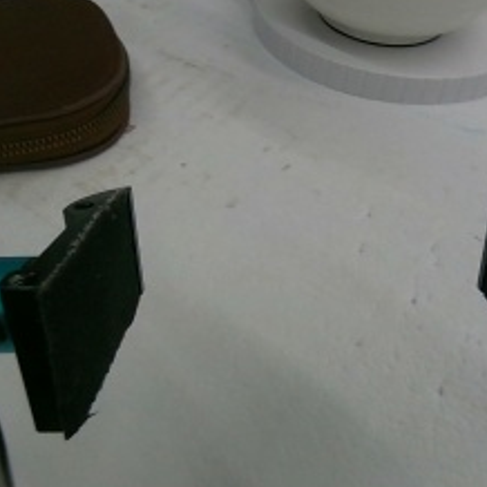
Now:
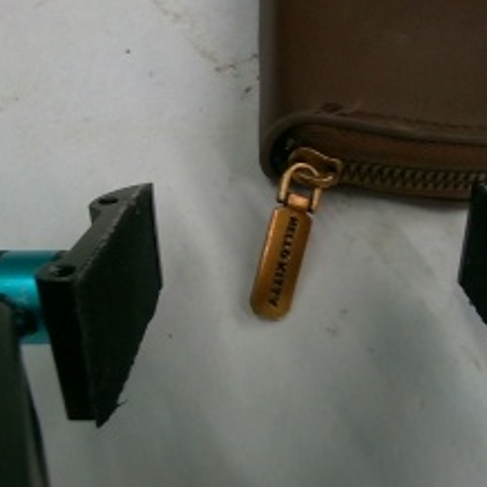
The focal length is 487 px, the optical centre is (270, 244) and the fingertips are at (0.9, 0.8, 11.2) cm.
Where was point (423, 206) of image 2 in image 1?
[39, 168]
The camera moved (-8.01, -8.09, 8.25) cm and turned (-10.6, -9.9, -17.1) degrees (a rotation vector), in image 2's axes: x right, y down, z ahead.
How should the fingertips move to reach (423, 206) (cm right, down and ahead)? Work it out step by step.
Same point in image 1: (39, 168)
Lens distortion: small
Without the rotation = (39, 168) rotated by (10.6, 9.9, 17.1) degrees = (169, 27)
Shift in x = 169 - 423 = -254 px
Pixels from centre = 169 - 270 = -101 px
Depth = (focal length × move right - pixels from centre × move ahead) / shift = (487 × (-8.01) - (-101) × 8.25) / (-254) = (-3900.87 - (-833.25)) / (-254) = -3067.62 / (-254) = 12.1 cm
Right of the camera = (x - centre x) × depth / focal length = (423 - 270) × 12.1 / 487 = 3.8 cm
Down from the camera = (y - centre y) × depth / focal length = (206 - 244) × 12.1 / 487 = -0.9 cm
From the fingertips = (right, down, depth) - fingertips = (3.8, -0.9, 12.1) - (0.9, 0.8, 11.2) = (2.9, -1.7, 0.9) cm
Is that point where the fingertips would close? maybe
